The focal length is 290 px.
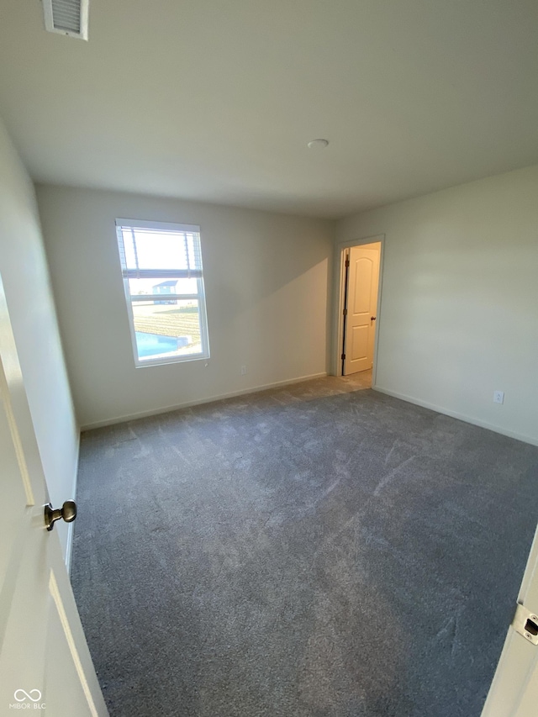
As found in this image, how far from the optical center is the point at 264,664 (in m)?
1.17

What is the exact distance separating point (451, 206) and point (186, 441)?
3694 millimetres

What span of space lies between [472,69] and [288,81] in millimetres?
864

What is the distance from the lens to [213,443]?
288 centimetres

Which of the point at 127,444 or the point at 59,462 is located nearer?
the point at 59,462

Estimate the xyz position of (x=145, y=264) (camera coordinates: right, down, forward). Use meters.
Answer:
(-1.40, -1.07, 3.30)

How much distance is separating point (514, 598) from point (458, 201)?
3.32 metres

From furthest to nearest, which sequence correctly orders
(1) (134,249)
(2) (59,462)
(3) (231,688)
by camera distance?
(1) (134,249), (2) (59,462), (3) (231,688)

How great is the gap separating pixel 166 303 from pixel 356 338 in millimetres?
3123

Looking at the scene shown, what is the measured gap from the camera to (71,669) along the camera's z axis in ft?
2.21

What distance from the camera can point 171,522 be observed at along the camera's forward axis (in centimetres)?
191

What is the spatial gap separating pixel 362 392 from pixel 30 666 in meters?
4.09

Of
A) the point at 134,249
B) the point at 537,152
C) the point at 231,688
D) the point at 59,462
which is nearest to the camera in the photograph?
the point at 231,688

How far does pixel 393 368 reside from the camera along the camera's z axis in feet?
13.1

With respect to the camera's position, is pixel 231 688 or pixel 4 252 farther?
pixel 4 252

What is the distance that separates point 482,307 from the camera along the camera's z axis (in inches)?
117

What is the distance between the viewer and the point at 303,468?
8.01 feet

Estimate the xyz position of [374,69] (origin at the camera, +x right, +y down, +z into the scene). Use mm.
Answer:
(496, -1361, 1372)

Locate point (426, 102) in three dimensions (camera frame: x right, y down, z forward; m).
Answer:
(0.87, -1.42, 1.62)

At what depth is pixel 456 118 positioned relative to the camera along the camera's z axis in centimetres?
177

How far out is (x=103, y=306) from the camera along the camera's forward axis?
3.14 metres

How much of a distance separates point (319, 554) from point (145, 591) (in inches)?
36.3

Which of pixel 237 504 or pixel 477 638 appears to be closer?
pixel 477 638
